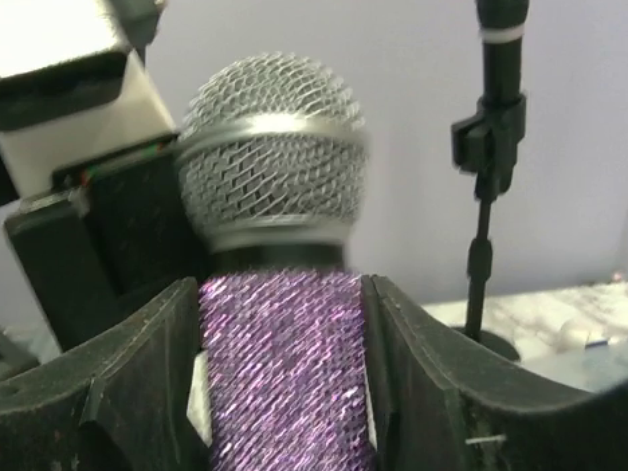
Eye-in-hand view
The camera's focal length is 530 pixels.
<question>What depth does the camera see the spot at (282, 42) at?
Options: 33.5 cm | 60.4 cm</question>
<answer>60.4 cm</answer>
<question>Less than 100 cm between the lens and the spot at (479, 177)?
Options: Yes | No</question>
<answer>Yes</answer>
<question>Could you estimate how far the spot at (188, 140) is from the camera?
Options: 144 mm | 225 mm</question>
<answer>144 mm</answer>
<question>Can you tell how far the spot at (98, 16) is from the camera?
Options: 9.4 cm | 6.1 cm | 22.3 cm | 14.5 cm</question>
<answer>14.5 cm</answer>
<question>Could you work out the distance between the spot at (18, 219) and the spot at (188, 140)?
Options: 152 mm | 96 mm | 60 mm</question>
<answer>60 mm</answer>
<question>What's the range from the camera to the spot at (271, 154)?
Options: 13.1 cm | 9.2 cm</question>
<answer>13.1 cm</answer>
